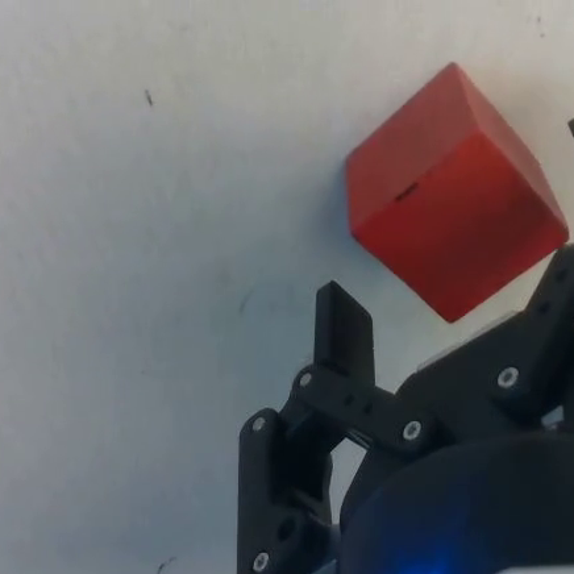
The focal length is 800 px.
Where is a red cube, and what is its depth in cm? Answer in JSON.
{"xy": [456, 191], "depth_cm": 22.9}
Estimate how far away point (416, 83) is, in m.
0.26
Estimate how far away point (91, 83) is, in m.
0.26
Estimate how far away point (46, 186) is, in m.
0.28
